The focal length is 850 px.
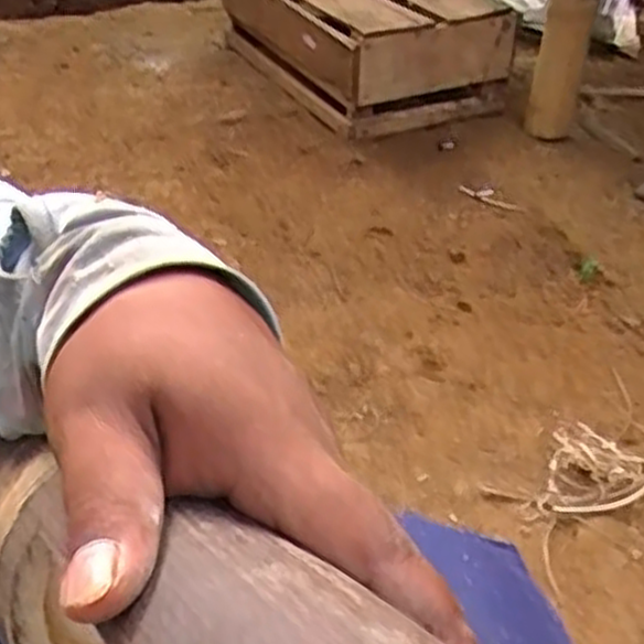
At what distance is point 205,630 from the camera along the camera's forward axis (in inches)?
6.85

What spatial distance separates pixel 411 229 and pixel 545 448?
49.8cm

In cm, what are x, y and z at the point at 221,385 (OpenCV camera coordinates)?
(-2.7, 1.7, 22.6)

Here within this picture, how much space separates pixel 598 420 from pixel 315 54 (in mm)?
868

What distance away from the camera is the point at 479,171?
144.1 cm

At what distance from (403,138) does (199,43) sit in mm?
643

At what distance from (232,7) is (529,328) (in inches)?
42.81

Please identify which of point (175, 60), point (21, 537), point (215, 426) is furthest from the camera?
point (175, 60)

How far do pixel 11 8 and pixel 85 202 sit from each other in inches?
97.90

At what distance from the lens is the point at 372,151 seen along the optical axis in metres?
1.523

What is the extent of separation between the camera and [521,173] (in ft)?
4.664

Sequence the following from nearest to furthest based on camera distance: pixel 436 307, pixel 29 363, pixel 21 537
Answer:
pixel 21 537
pixel 29 363
pixel 436 307

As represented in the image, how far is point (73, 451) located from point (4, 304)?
0.274ft

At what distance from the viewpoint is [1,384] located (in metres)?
0.288

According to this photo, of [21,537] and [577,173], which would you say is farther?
[577,173]

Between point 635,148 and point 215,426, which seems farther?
point 635,148

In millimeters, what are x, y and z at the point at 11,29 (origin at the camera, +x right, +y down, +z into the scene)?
(-730, -689, 1988)

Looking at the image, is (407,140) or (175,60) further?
(175,60)

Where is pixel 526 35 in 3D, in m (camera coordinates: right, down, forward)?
(0.432, -0.604, 1.793)

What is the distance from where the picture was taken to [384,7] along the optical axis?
1.488 meters

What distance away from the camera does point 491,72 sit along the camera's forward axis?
161.2 cm

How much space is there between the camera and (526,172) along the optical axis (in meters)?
1.416

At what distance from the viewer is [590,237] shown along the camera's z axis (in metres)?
1.307
